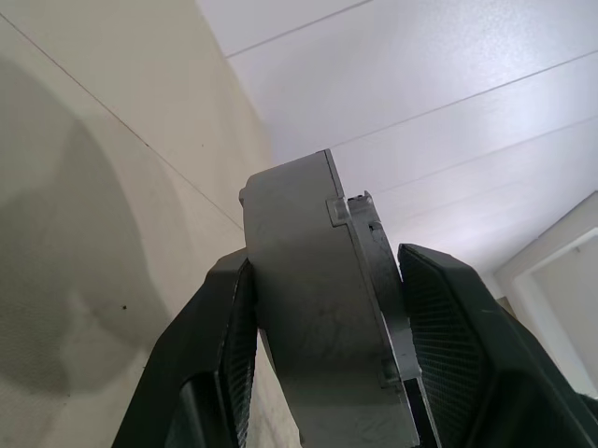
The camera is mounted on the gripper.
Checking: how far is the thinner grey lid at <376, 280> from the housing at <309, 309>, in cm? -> 1.9 centimetres
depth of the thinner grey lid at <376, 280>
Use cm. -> 9.1 centimetres
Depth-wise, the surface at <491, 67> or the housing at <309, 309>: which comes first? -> The housing at <309, 309>
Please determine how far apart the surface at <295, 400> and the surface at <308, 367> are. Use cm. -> 1.0 centimetres
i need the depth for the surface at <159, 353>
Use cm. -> 6.7 centimetres
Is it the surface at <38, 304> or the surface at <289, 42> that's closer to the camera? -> The surface at <38, 304>
